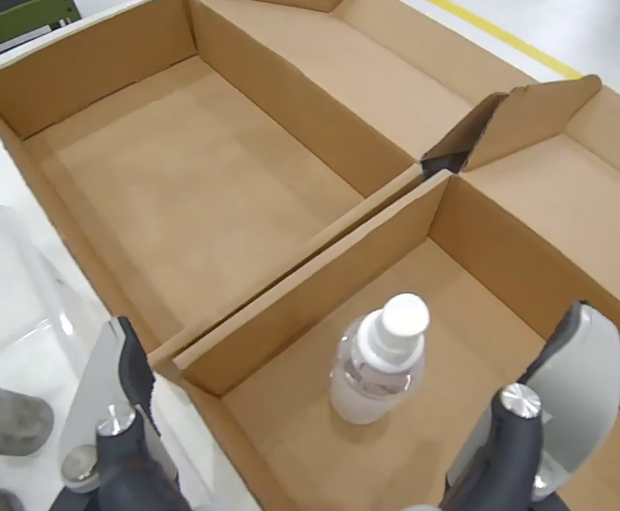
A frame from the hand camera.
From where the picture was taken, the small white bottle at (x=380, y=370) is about 13.5 centimeters away.
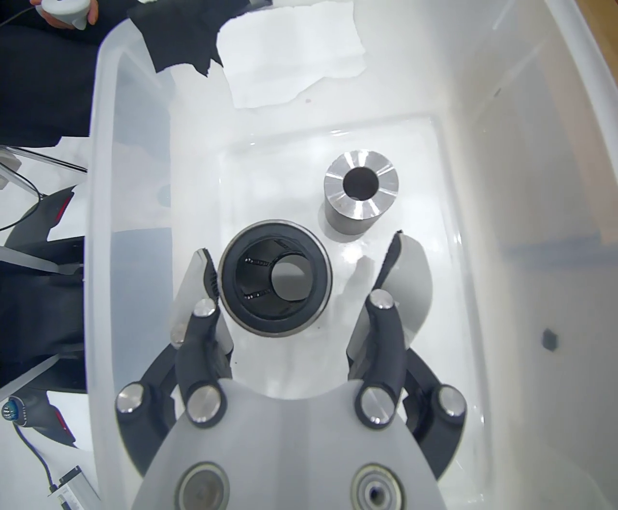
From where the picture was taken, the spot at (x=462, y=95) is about 13.7 centimeters away.
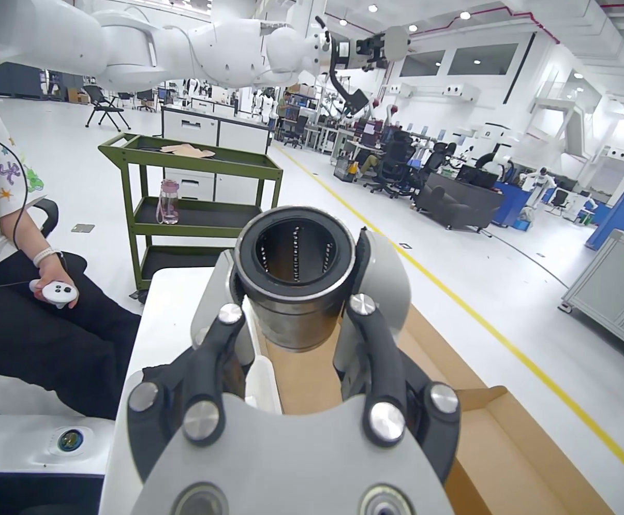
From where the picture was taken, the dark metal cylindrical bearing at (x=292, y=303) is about 10.0 centimeters away.
